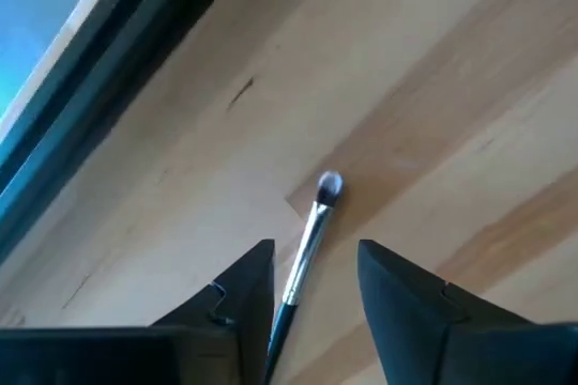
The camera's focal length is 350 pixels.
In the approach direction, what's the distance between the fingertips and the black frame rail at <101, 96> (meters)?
about 0.04 m
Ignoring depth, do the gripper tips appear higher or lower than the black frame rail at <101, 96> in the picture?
lower
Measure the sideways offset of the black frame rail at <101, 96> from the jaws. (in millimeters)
left by 84 mm
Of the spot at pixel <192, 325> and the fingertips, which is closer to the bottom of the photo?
the spot at pixel <192, 325>
